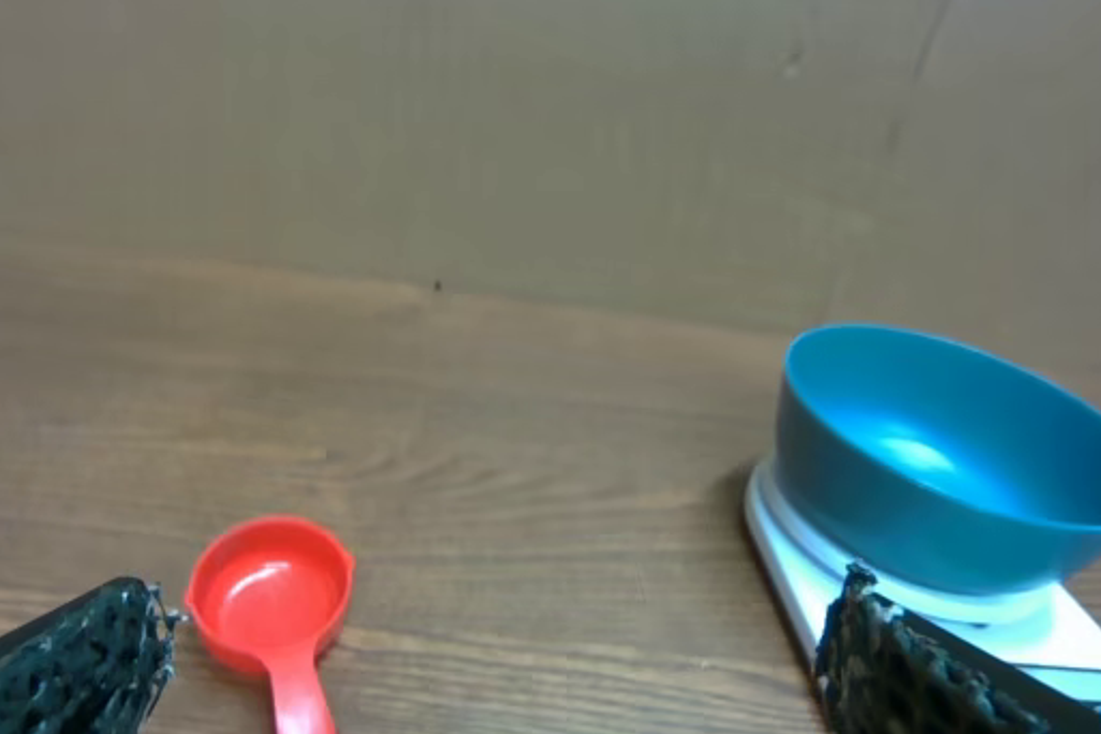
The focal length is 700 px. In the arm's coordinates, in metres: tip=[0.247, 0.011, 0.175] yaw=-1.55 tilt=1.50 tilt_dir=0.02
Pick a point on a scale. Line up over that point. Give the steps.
Scale: pixel (1029, 627)
Going straight down, the gripper lands: below the image
Offset right in the image ≈ 0.276 m
Offset up in the image ≈ 0.160 m
Image right, in the arm's axes = (cos(yaw), sin(yaw)) = (cos(-1.55), sin(-1.55)) = (0.021, -1.000)
Image up, in the arm's axes = (-sin(yaw), cos(yaw)) = (1.000, 0.021)
Move = offset right × image right + offset up × image up = 0.276 × (0.021, -1.000) + 0.160 × (1.000, 0.021) = (0.166, -0.273) m
New position = tip + move = (0.247, 0.011) + (0.166, -0.273) = (0.413, -0.262) m
Length of the move = √(0.166² + (-0.273)²) = 0.320 m
Lined up before moving (within 0.02 m)? 0.320 ≥ 0.02, so no
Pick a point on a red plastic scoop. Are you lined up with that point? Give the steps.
Red plastic scoop: pixel (275, 567)
Going straight down, the gripper lands: below the image
Offset right in the image ≈ -0.078 m
Offset up in the image ≈ 0.161 m
Image right, in the arm's axes = (cos(yaw), sin(yaw)) = (cos(-1.55), sin(-1.55)) = (0.021, -1.000)
Image up, in the arm's axes = (-sin(yaw), cos(yaw)) = (1.000, 0.021)
Move = offset right × image right + offset up × image up = -0.078 × (0.021, -1.000) + 0.161 × (1.000, 0.021) = (0.159, 0.081) m
New position = tip + move = (0.247, 0.011) + (0.159, 0.081) = (0.406, 0.092) m
Length of the move = √(0.159² + 0.081²) = 0.178 m
Lined up (within 0.02 m)? 0.178 ≥ 0.02, so no
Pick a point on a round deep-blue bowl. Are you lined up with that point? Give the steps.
Round deep-blue bowl: pixel (977, 481)
Going straight down, the gripper lands: below the image
Offset right in the image ≈ 0.289 m
Offset up in the image ≈ 0.242 m
Image right, in the arm's axes = (cos(yaw), sin(yaw)) = (cos(-1.55), sin(-1.55)) = (0.021, -1.000)
Image up, in the arm's axes = (-sin(yaw), cos(yaw)) = (1.000, 0.021)
Move = offset right × image right + offset up × image up = 0.289 × (0.021, -1.000) + 0.242 × (1.000, 0.021) = (0.248, -0.284) m
New position = tip + move = (0.247, 0.011) + (0.248, -0.284) = (0.495, -0.273) m
Length of the move = √(0.248² + (-0.284)²) = 0.377 m
Lined up (within 0.02 m)? 0.377 ≥ 0.02, so no
